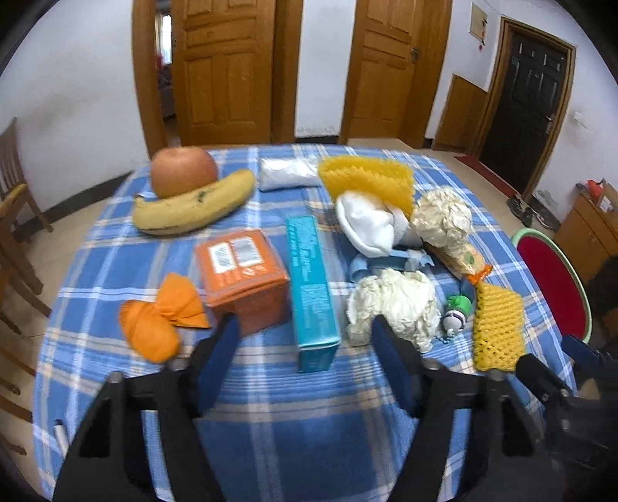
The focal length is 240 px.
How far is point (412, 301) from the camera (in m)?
0.125
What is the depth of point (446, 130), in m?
1.896
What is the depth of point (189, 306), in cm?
14.4
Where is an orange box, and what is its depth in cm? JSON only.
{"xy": [245, 279], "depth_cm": 11.6}
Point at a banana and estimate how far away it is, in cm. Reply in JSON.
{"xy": [187, 211], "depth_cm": 18.6}
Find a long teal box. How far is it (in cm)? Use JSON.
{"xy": [316, 328], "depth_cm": 10.3}
